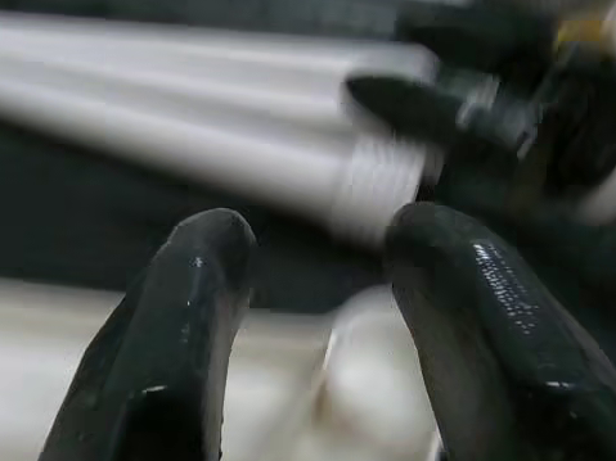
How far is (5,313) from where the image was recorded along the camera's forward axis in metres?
0.214

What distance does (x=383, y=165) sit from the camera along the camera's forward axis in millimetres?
232

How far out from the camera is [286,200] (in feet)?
0.859

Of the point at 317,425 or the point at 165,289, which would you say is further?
the point at 317,425

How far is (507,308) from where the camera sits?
64 mm

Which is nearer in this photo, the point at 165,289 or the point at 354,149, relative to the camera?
the point at 165,289

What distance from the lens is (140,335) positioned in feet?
0.202

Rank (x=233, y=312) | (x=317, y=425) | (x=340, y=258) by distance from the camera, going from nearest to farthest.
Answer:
(x=233, y=312), (x=317, y=425), (x=340, y=258)

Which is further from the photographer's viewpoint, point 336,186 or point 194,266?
point 336,186

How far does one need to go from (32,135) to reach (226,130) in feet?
0.421

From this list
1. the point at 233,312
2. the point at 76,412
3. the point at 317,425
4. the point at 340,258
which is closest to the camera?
the point at 76,412

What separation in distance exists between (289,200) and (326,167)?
1.00 inches

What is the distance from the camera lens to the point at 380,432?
181 mm

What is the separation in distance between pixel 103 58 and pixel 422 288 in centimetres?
32.9

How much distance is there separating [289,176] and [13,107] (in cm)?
19.4

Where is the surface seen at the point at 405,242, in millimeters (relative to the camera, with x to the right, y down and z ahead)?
(17, 2, 91)

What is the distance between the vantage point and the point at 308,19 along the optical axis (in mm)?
452

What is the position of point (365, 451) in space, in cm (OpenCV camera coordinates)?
(1.9, 7.4, 18.0)

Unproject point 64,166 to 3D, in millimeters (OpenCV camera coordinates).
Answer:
(-138, -37, 290)

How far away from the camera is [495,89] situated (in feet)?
0.694

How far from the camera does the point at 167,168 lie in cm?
28.7

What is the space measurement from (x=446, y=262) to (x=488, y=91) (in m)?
0.156

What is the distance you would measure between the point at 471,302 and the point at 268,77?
0.293m
